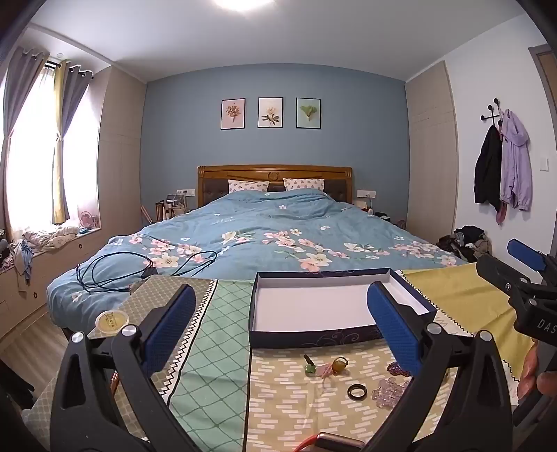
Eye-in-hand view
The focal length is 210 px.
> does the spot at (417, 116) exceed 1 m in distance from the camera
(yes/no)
yes
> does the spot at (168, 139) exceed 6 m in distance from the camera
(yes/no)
no
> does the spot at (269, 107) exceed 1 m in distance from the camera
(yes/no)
yes
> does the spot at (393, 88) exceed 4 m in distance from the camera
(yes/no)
no
